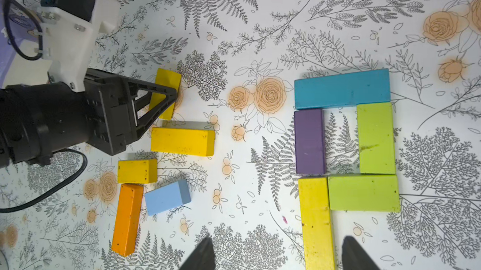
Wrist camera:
need width of the purple block at 309,142
Answer in a sentence.
To fit around the purple block at 309,142, the fingers should spread 0.030 m.

what's the real distance the long yellow block at 317,228 to the teal block at 341,89
Answer in a sentence.
The segment joining the long yellow block at 317,228 and the teal block at 341,89 has a length of 0.129 m.

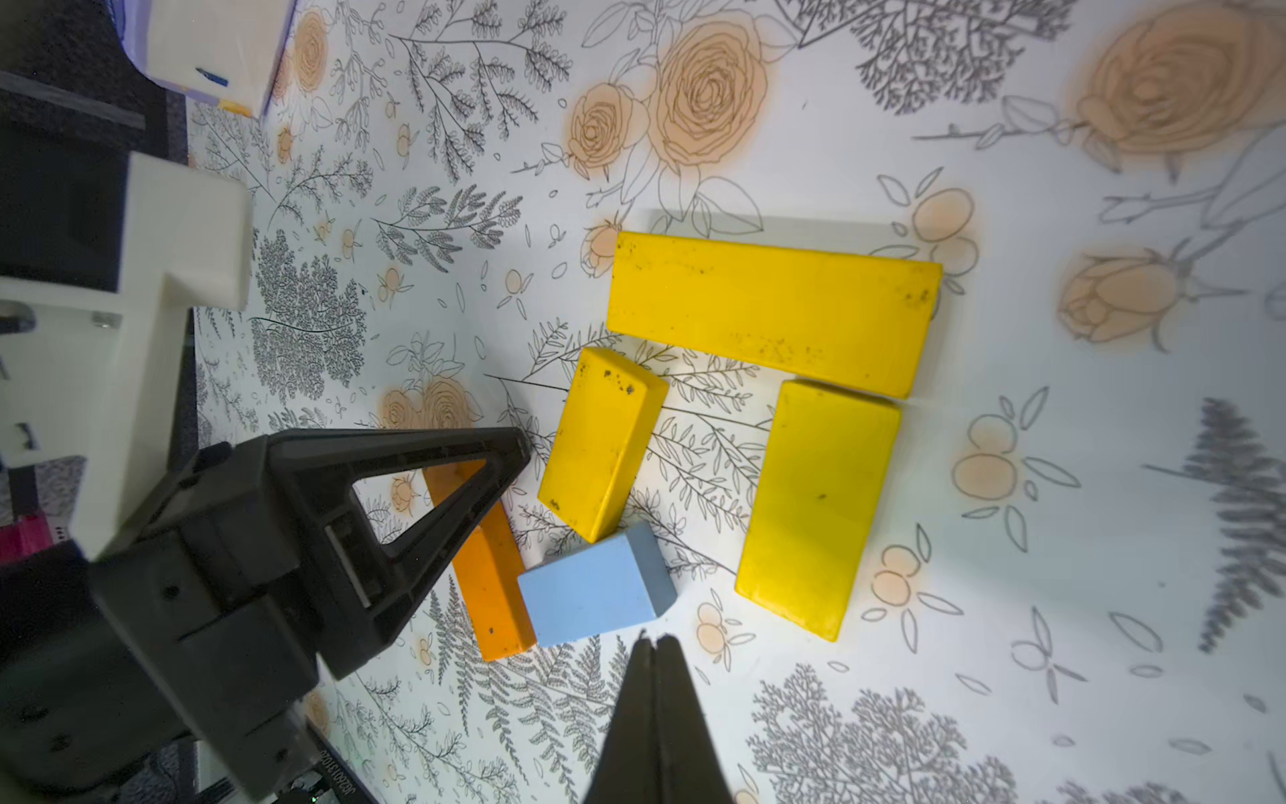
what's the real distance the straight yellow block at 818,508 to the tilted yellow block at 598,441
Answer in a sentence.
The segment joining the straight yellow block at 818,508 and the tilted yellow block at 598,441 has a length of 0.073 m.

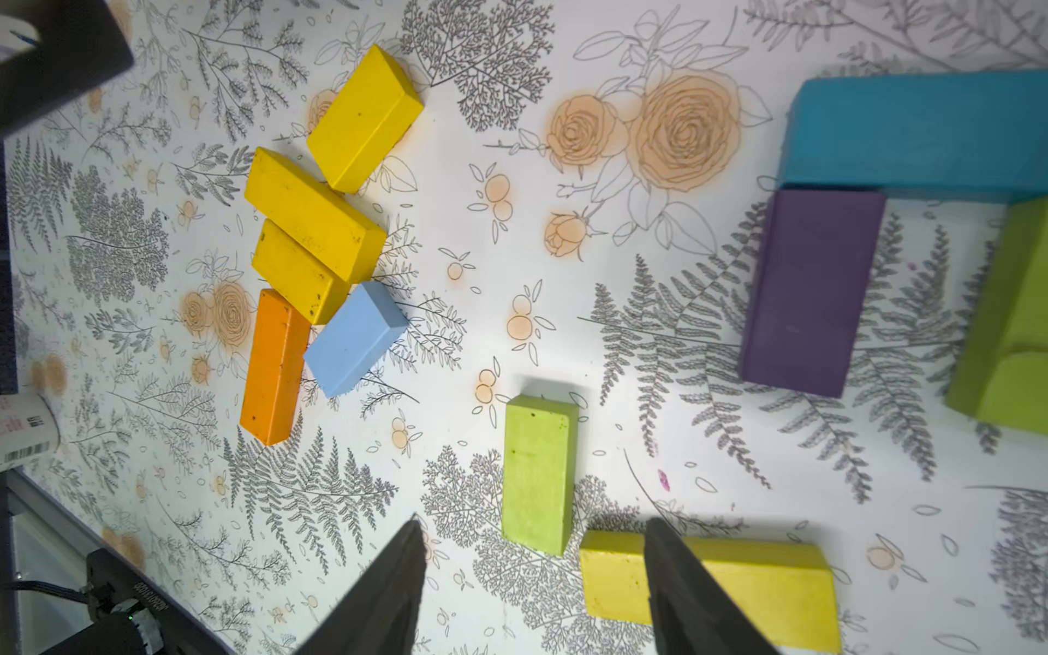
what's the real distance the teal block at 918,129 to the purple block at 811,290
Answer in a sentence.
The segment joining the teal block at 918,129 and the purple block at 811,290 has a length of 0.049 m.

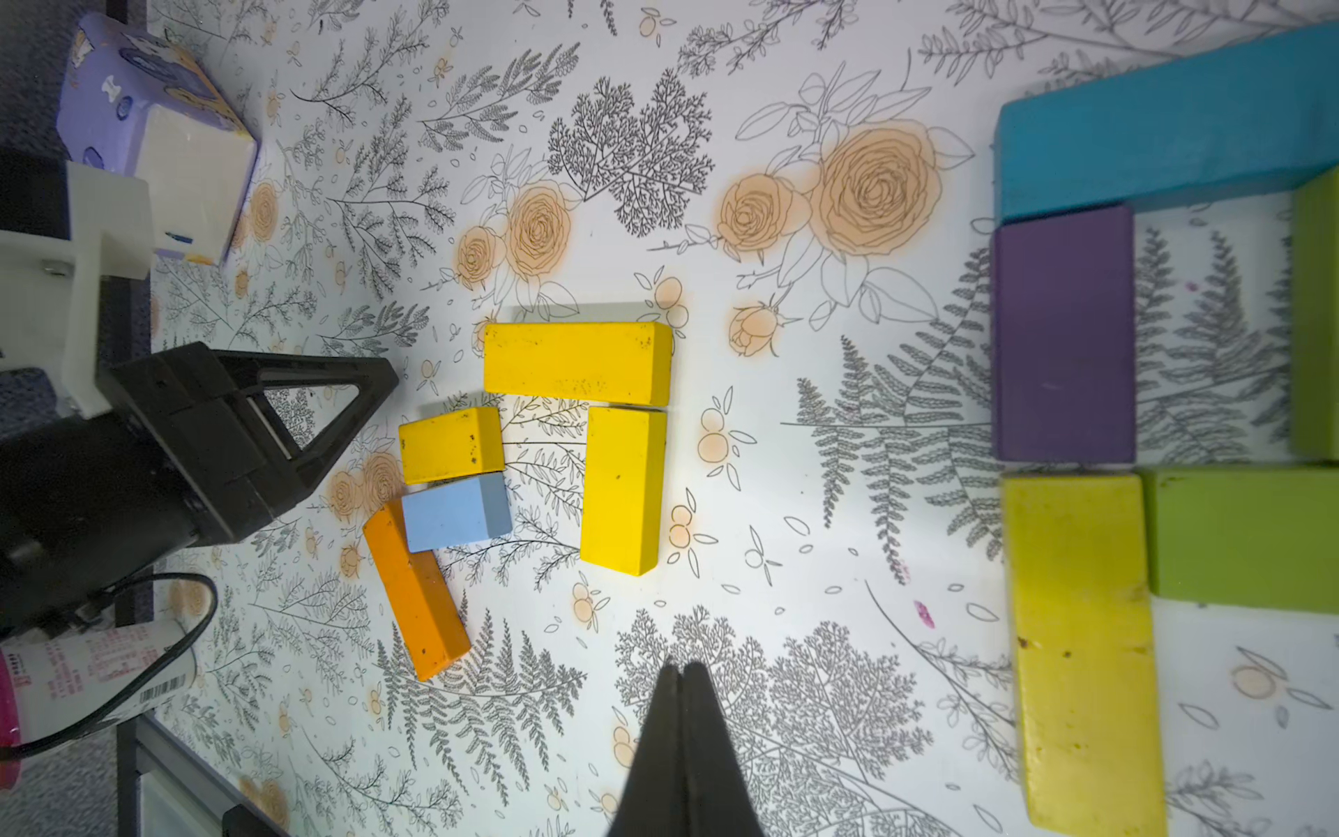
what's the real distance the light blue block at 456,510 to the short yellow block at 450,444
Answer in a sentence.
The segment joining the light blue block at 456,510 and the short yellow block at 450,444 has a length of 0.030 m.

